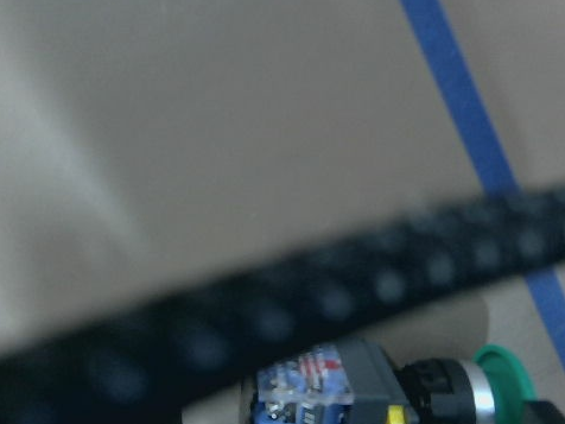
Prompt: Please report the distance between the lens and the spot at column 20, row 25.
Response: 5.5 inches

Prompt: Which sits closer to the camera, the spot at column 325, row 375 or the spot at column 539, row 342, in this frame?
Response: the spot at column 325, row 375

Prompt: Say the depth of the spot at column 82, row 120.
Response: 5.8 inches

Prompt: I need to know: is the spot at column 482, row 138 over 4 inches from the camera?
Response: yep

